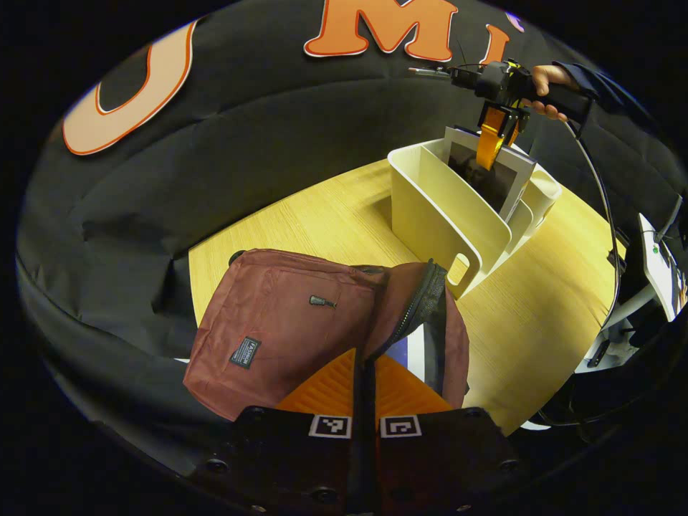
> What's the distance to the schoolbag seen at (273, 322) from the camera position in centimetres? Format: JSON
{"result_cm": 30.4}
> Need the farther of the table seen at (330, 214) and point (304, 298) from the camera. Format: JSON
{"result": "table seen at (330, 214)"}
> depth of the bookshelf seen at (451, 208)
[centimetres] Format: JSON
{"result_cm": 37.9}
